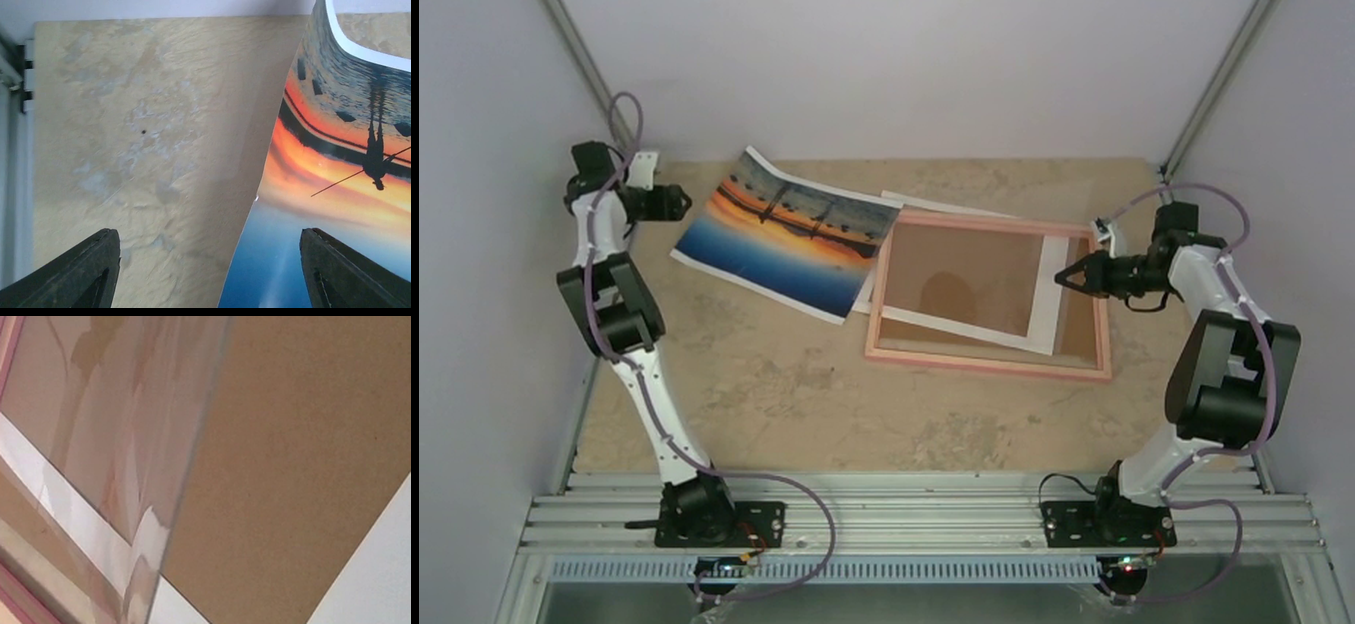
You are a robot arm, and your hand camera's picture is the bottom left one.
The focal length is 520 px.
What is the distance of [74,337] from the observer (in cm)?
32.0

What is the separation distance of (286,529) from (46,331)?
0.220 metres

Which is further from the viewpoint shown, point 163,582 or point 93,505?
point 93,505

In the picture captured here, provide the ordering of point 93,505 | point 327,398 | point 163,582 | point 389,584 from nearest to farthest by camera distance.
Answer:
point 389,584
point 327,398
point 163,582
point 93,505

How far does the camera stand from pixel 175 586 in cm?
25.1

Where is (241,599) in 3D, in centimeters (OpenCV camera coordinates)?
(1.5, 5.6, 22.9)

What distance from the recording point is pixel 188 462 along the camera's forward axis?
25.4 cm

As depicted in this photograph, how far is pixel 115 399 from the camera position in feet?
0.949

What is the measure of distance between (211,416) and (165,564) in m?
0.075

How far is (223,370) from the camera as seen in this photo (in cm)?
25.3

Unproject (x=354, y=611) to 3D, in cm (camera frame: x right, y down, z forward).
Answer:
(5.5, 5.3, 20.1)

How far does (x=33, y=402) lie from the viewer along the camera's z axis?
34.3 cm

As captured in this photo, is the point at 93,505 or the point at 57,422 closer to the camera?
the point at 93,505

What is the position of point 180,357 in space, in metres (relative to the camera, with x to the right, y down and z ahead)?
(-0.013, -0.057, 0.265)

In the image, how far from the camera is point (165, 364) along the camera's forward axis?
0.270 metres

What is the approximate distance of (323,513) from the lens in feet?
0.701

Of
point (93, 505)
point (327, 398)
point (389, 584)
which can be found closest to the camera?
point (389, 584)

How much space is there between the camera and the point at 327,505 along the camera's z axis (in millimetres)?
213

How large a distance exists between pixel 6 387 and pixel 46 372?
0.053 m

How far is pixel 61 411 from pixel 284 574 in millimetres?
178

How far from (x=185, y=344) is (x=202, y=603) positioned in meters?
0.127

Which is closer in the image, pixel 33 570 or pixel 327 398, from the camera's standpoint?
pixel 327 398

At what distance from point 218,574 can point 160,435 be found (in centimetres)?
7.6
